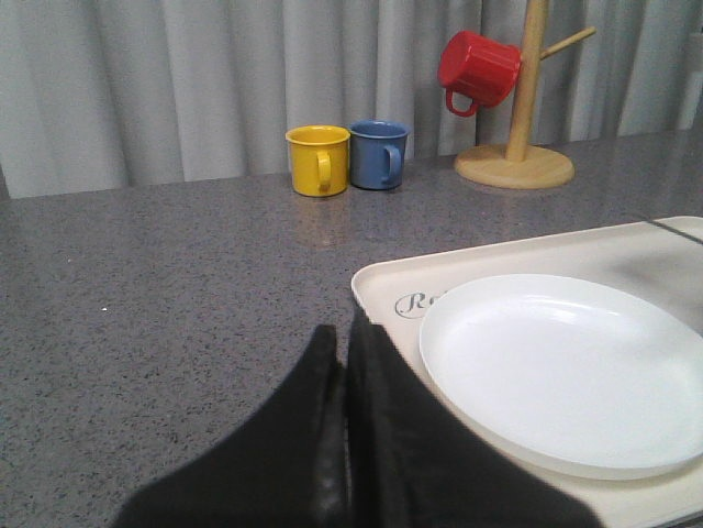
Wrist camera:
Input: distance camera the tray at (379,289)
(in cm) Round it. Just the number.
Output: 44
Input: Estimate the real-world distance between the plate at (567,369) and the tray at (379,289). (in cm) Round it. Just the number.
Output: 16
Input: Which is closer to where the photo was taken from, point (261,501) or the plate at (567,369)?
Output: point (261,501)
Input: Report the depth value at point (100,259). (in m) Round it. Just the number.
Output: 0.50
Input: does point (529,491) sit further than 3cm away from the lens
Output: yep
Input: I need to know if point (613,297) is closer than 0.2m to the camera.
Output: nope
